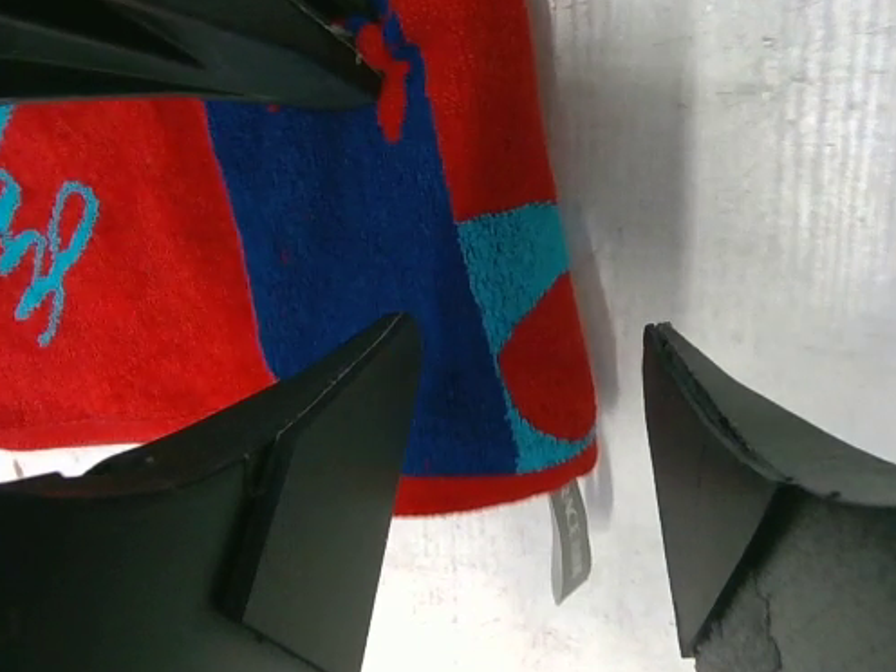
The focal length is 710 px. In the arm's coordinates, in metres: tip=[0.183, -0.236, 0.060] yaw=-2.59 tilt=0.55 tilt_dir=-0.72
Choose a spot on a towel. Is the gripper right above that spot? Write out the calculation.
Towel: pixel (179, 250)
Where the gripper would land: (551, 286)
Error right in the image ≈ -0.112 m
Error up in the image ≈ -0.003 m
Image right, in the arm's axes = (cos(yaw), sin(yaw)) = (cos(-2.59), sin(-2.59)) = (-0.852, -0.524)
Image up, in the arm's axes = (-sin(yaw), cos(yaw)) = (0.524, -0.852)
Move = error right * image right + error up * image up = -0.112 * (-0.852, -0.524) + (-0.003) * (0.524, -0.852) = (0.094, 0.061) m
Target = tip + move = (0.183, -0.236) + (0.094, 0.061) = (0.277, -0.175) m
Distance to move = sqrt(0.094^2 + 0.061^2) = 0.112 m
Lined up (within 0.02 m)? 0.112 >= 0.02, so no
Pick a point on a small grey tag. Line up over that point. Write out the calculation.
Small grey tag: pixel (568, 512)
Where the gripper would land: (551, 286)
Error right in the image ≈ 0.002 m
Error up in the image ≈ -0.083 m
Image right, in the arm's axes = (cos(yaw), sin(yaw)) = (cos(-2.59), sin(-2.59)) = (-0.852, -0.524)
Image up, in the arm's axes = (-sin(yaw), cos(yaw)) = (0.524, -0.852)
Move = error right * image right + error up * image up = 0.002 * (-0.852, -0.524) + (-0.083) * (0.524, -0.852) = (-0.045, 0.070) m
Target = tip + move = (0.183, -0.236) + (-0.045, 0.070) = (0.138, -0.166) m
Distance to move = sqrt((-0.045)^2 + 0.070^2) = 0.083 m
Lined up before the move (within 0.02 m)? 0.083 >= 0.02, so no
